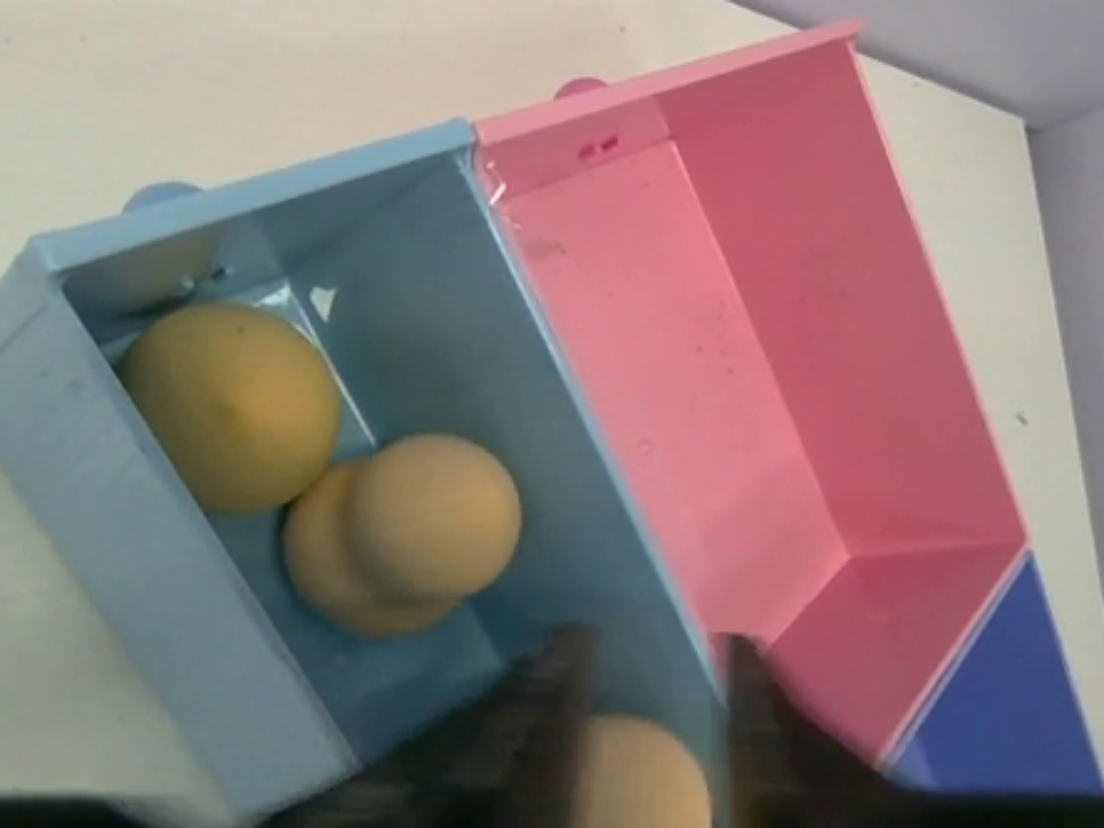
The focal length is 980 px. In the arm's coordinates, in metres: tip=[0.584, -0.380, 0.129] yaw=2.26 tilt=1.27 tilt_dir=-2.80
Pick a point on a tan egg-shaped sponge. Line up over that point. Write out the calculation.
Tan egg-shaped sponge: pixel (236, 397)
Spot straight below the gripper: (340, 685)
Offset right in the image ≈ -0.046 m
Offset up in the image ≈ 0.042 m
Image right, in the arm's axes = (cos(yaw), sin(yaw)) = (cos(2.26), sin(2.26)) = (-0.636, 0.772)
Image up, in the arm's axes = (-sin(yaw), cos(yaw)) = (-0.772, -0.636)
Move = offset right * image right + offset up * image up = -0.046 * (-0.636, 0.772) + 0.042 * (-0.772, -0.636) = (-0.003, -0.062) m
New position = tip + move = (0.584, -0.380) + (-0.003, -0.062) = (0.581, -0.442) m
Length of the move = sqrt((-0.003)^2 + (-0.062)^2) = 0.062 m
Already lined up (within 0.02 m)? 0.062 >= 0.02, so no
